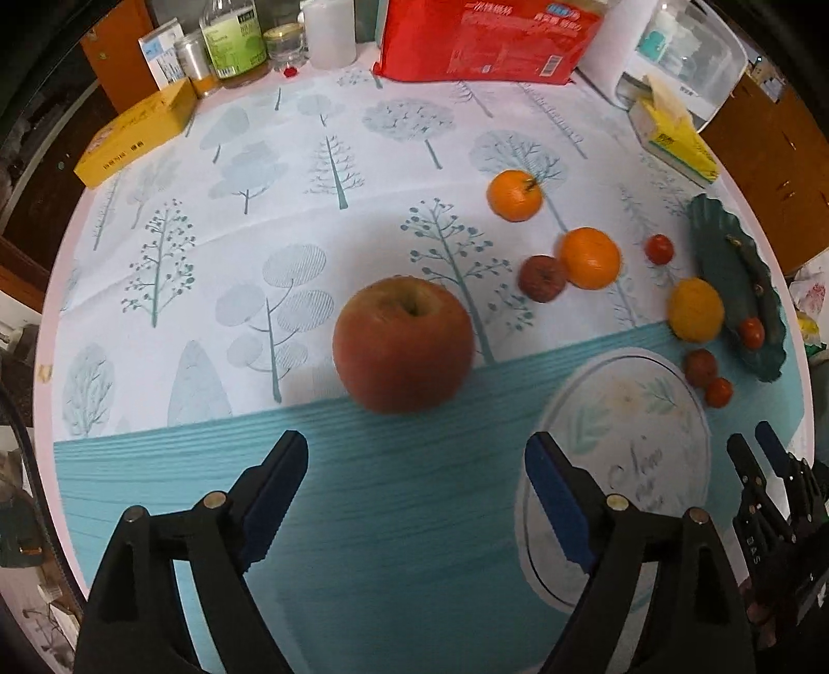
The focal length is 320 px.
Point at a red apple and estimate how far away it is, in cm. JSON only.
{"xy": [403, 344], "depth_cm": 12.9}
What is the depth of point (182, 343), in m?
0.178
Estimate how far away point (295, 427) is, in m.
0.171
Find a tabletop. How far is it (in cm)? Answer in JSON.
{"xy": [311, 155], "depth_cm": 22.6}
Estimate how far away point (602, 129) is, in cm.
27.5
